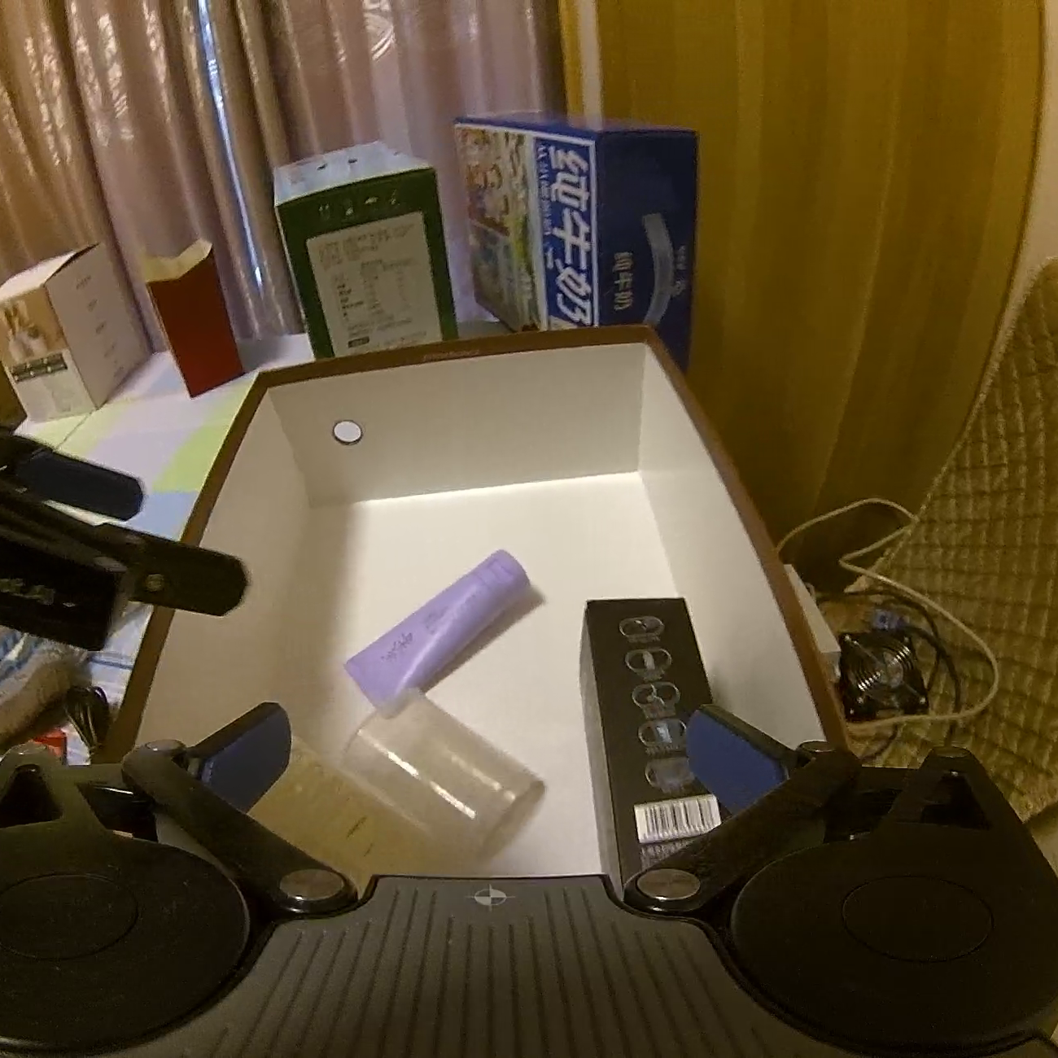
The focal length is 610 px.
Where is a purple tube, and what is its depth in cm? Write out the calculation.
Location: (411, 655)
Edges: (363, 691), (525, 572)
Size in the image = sqrt((525 - 363)^2 + (691 - 572)^2) = 201 px
Physical size: about 11.0 cm
Distance from the camera = focal length * physical size / size in the image = 610 * 11.0 / 201 = 33.4 cm
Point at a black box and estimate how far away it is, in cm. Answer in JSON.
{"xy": [642, 666], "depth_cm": 22.8}
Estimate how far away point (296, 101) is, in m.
1.042
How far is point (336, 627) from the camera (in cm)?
35.8
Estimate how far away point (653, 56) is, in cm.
39.1
